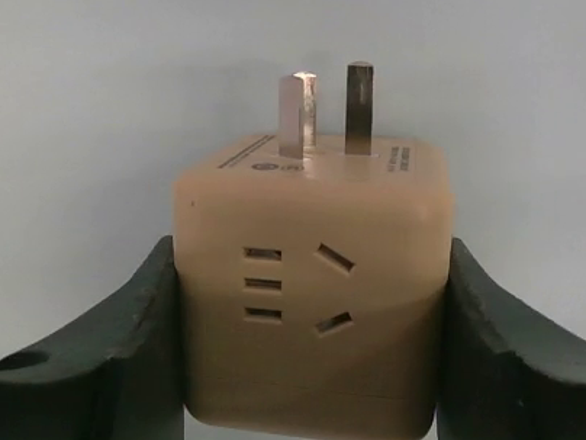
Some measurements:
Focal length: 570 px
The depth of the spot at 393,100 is 6 inches.
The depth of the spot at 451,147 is 6 inches.
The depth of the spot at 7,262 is 8 inches.
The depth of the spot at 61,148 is 7 inches.
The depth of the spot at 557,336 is 3 inches.
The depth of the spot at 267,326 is 4 inches.
